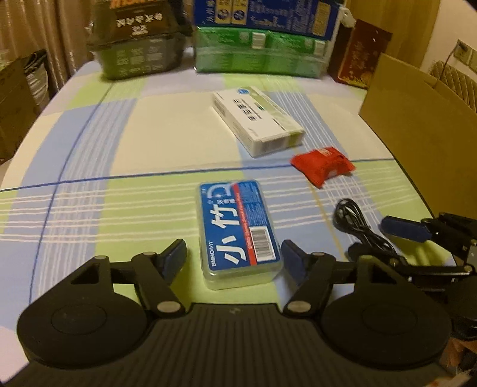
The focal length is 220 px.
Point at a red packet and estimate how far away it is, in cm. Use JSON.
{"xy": [323, 167], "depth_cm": 22.4}
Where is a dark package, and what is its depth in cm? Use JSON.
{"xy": [137, 51], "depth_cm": 31.8}
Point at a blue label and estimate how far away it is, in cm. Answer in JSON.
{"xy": [238, 232], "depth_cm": 14.2}
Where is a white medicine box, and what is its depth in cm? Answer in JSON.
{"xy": [258, 121], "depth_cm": 25.2}
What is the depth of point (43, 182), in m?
0.20
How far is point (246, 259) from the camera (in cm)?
13.0
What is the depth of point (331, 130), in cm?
30.1
